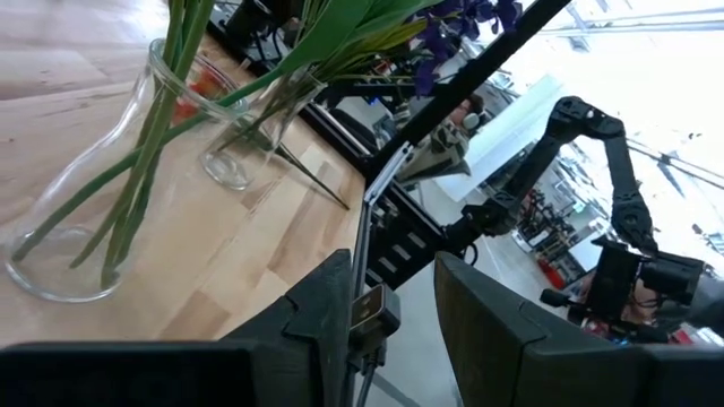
| the vase at pixel (49,241) observed depth | 185mm |
| the vase at pixel (49,241) lateral side | left |
